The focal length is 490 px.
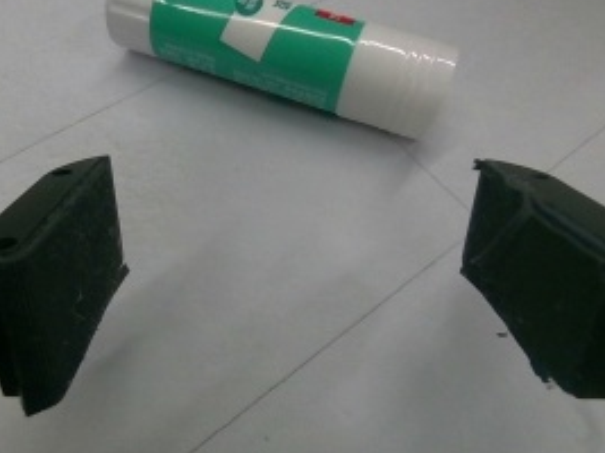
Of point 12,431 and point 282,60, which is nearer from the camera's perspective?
point 12,431

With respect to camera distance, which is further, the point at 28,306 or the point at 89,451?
the point at 89,451

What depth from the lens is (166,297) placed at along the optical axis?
0.116m

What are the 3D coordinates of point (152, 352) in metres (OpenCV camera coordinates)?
(-0.034, 0.029, 0.110)

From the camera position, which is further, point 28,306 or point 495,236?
point 495,236

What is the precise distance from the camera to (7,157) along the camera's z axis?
12.9cm

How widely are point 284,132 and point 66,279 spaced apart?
0.082m

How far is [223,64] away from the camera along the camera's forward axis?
0.137 metres

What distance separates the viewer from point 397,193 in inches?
5.42

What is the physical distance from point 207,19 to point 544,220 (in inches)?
3.86

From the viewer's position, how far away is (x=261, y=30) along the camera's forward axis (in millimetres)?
130

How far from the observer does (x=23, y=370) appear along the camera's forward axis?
0.072m

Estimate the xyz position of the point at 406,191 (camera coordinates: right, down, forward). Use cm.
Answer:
(2.8, -1.0, 13.8)

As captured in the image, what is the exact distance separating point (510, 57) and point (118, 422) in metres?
0.157

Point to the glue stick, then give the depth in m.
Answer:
(279, 48), 0.130 m

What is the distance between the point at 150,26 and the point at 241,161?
1.81 inches

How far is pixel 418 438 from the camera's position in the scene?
0.108 meters

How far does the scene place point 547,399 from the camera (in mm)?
115
